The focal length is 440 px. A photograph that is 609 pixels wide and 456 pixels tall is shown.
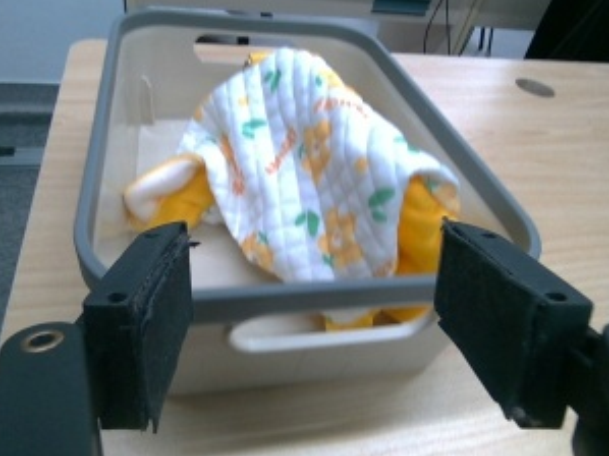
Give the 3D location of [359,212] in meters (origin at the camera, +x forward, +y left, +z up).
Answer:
(0.197, -0.024, 0.007)

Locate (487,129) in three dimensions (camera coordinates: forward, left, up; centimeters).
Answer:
(46.7, -18.7, 10.1)

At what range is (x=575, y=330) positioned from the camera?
7.2 centimetres

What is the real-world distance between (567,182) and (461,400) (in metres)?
0.27

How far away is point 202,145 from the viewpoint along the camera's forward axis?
25.5 cm

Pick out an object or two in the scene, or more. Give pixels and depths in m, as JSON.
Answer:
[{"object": "basket", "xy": [286, 298], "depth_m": 0.152}, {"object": "cloth", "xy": [310, 167], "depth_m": 0.230}]

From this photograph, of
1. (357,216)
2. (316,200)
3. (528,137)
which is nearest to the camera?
(357,216)

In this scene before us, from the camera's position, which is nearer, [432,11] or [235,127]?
[235,127]

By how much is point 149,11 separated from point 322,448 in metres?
0.31

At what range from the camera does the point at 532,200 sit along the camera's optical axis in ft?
1.26

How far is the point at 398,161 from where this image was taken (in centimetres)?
18.4

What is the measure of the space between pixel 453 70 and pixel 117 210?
49.1 cm

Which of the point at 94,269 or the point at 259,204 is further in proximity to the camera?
the point at 259,204

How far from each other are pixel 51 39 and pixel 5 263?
2.431ft

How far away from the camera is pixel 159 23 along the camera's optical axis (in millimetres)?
320

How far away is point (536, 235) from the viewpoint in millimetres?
199

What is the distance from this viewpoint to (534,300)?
0.07 metres

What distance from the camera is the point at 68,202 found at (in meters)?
0.28
